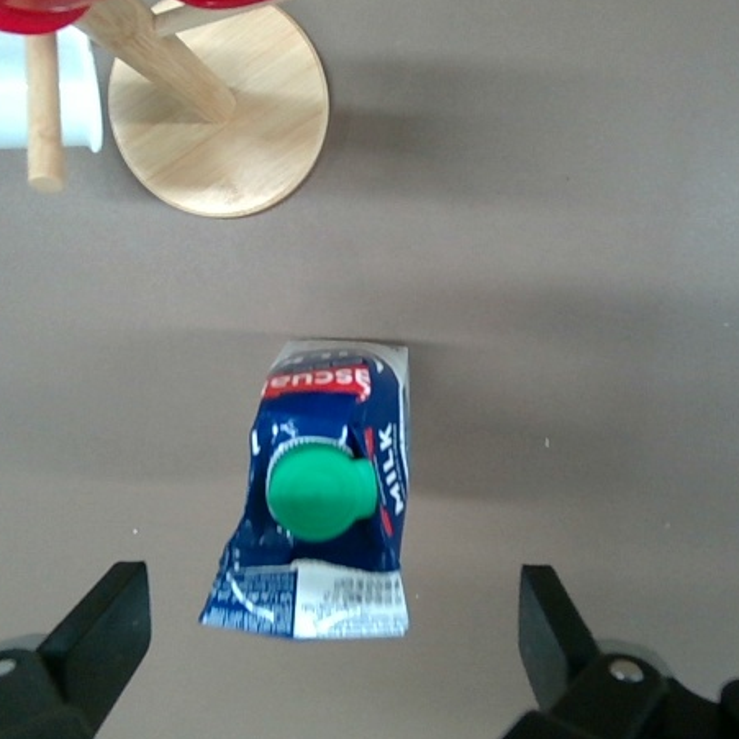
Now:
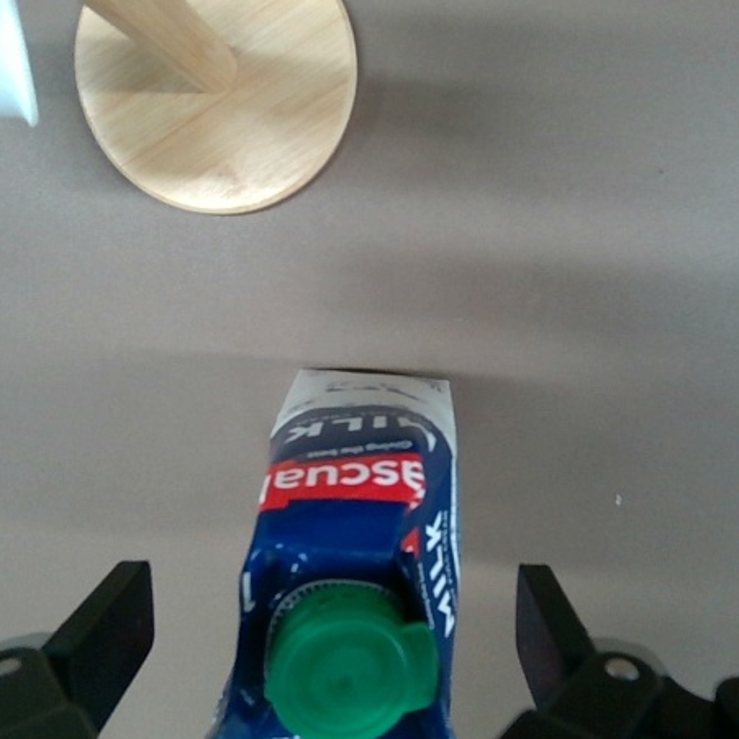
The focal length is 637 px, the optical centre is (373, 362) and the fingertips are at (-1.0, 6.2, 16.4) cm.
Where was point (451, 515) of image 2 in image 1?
[400, 429]
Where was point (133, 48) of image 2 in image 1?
[154, 89]
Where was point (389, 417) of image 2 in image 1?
[351, 356]
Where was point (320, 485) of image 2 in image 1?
[300, 384]
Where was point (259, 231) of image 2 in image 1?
[254, 230]
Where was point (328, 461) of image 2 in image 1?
[306, 371]
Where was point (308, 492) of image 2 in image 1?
[293, 388]
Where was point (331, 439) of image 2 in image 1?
[309, 363]
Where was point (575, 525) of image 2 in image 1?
[510, 464]
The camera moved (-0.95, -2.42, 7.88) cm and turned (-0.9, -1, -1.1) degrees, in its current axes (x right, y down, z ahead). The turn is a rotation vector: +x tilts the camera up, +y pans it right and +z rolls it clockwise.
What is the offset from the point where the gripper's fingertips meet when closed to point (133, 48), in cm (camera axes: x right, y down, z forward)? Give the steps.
Same point in image 1: (154, 89)
Lens distortion: small
With the camera's turn undone = (154, 89) rotated by (0.9, 1, 1.1) degrees = (170, 75)
Disparity in x = 170 - 133 = 37 px
Pixels from centre = 170 - 373 = -203 px
Depth = (focal length * move right - pixels from centre * move ahead) / disparity = (637 * (-0.95) - (-203) * 7.88) / 37 = (-605.15 - (-1599.64)) / 37 = 994.49 / 37 = 26.9 cm
Right of the camera ~ -10.3 cm
Down from the camera ~ -13.4 cm
From the fingertips = (right, down, depth) - fingertips = (-10.3, -13.4, 26.9) - (-1.0, 6.2, 16.4) = (-9.3, -19.6, 10.5) cm
Would the fingertips close on that exact spot? no
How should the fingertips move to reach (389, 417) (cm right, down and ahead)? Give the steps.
Same point in image 1: (351, 356)
Lens distortion: small
With the camera's turn undone = (351, 356) rotated by (0.9, 1, 1.1) degrees = (362, 346)
Disparity in y = 346 - 417 = -71 px
Pixels from centre = 346 - 362 = -16 px
Depth = (focal length * move down - pixels from centre * move ahead) / disparity = (637 * (-2.42) - (-16) * 7.88) / (-71) = (-1541.54 - (-126.08)) / (-71) = -1415.46 / (-71) = 19.9 cm
Right of the camera = (x - centre x) * depth / focal length = (389 - 373) * 19.9 / 637 = 0.5 cm
Down from the camera = (y - centre y) * depth / focal length = (417 - 362) * 19.9 / 637 = 1.7 cm
From the fingertips = (right, down, depth) - fingertips = (0.5, 1.7, 19.9) - (-1.0, 6.2, 16.4) = (1.5, -4.5, 3.5) cm
Would the fingertips close on that exact spot? no
